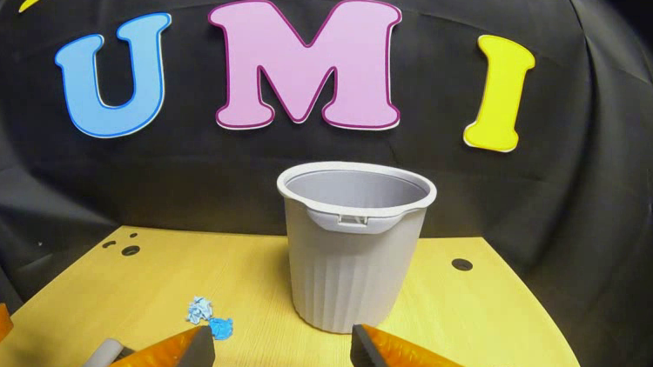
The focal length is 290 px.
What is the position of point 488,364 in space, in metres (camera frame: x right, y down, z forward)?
(0.254, 0.278, 0.268)

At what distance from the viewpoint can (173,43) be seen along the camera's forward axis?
42.3 centimetres

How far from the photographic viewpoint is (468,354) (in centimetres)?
29.6

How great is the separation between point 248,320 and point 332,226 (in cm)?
24.7

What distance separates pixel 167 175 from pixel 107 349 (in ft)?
1.437

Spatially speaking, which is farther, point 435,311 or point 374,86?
point 374,86

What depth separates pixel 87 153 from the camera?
0.501m

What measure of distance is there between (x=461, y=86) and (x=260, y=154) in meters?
0.433

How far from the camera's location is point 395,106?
19.47 inches

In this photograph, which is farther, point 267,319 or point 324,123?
point 324,123

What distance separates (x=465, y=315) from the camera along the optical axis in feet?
1.255

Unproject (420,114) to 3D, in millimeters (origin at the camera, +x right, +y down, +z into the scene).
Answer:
(182, -151, 501)

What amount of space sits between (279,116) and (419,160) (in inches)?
11.34

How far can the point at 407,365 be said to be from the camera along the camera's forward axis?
0.301ft

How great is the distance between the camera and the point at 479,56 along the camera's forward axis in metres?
0.447

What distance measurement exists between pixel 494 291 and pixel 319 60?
0.583m

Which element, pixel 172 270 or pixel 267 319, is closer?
pixel 267 319

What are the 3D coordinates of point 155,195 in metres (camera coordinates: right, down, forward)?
(-0.406, 0.024, 0.578)

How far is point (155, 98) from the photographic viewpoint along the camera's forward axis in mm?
468

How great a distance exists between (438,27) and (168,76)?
1.753ft

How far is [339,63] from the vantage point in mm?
457
